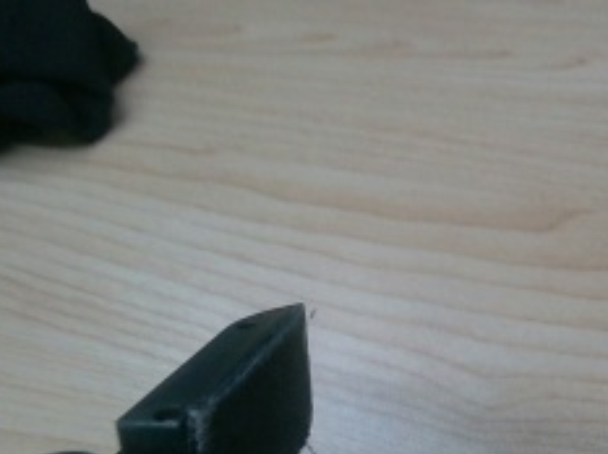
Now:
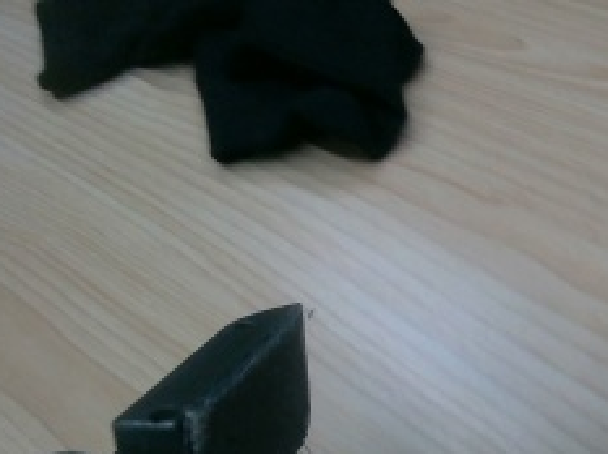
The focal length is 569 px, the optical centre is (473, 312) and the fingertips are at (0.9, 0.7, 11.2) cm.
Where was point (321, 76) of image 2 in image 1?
[10, 73]
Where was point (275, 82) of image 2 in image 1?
out of view
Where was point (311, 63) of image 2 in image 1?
out of view
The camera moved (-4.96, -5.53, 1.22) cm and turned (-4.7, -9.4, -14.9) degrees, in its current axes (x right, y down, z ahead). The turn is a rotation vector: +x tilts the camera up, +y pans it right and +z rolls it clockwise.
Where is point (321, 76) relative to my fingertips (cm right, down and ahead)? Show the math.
Match in image 1: (10, 73)
Lens distortion: small
Corrected for the turn = (10, 73) rotated by (4.7, 9.4, 14.9) degrees = (206, -51)
Parallax in y = -51 - 76 = -127 px
Pixels from centre = -51 - 312 = -363 px
Depth = (focal length * move down - pixels from centre * move ahead) / parallax = (569 * (-5.53) - (-363) * 1.22) / (-127) = (-3146.57 - (-442.86)) / (-127) = -2703.71 / (-127) = 21.3 cm
Right of the camera = (x - centre x) * depth / focal length = (321 - 473) * 21.3 / 569 = -5.7 cm
Down from the camera = (y - centre y) * depth / focal length = (76 - 312) * 21.3 / 569 = -8.8 cm
From the fingertips = (right, down, depth) - fingertips = (-5.7, -8.8, 21.3) - (0.9, 0.7, 11.2) = (-6.6, -9.5, 10.1) cm
Between the fingers? no
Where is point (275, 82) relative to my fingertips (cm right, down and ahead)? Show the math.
Match in image 1: out of view, so can't triangulate
Depth ~ 22.0 cm
Right of the camera = (x - centre x) * depth / focal length = (275 - 473) * 22.0 / 569 = -7.7 cm
Down from the camera = (y - centre y) * depth / focal length = (82 - 312) * 22.0 / 569 = -8.9 cm
From the fingertips = (right, down, depth) - fingertips = (-7.7, -8.9, 22.0) - (0.9, 0.7, 11.2) = (-8.6, -9.6, 10.8) cm
Between the fingers? no
